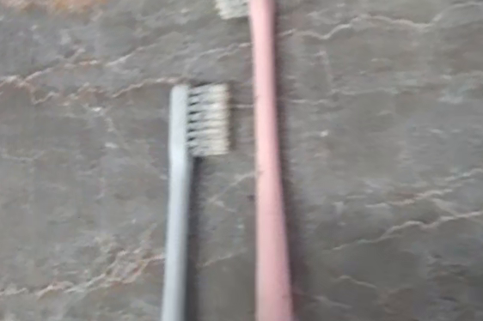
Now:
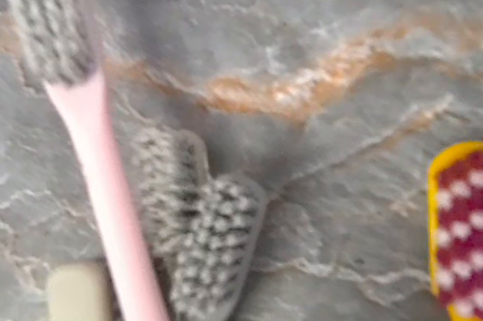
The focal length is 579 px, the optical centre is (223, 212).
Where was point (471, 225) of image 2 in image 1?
out of view
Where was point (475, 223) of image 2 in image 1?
out of view
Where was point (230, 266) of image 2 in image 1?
out of view
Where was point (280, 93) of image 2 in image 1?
out of view
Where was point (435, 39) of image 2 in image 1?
out of view
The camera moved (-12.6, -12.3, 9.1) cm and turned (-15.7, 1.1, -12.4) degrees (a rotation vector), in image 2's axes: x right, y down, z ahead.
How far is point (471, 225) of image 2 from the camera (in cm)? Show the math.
Match in image 1: out of view, so can't triangulate
Depth by eye ≈ 7.9 cm
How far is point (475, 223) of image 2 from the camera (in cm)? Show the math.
Match in image 1: out of view, so can't triangulate
Depth by eye ≈ 7.9 cm
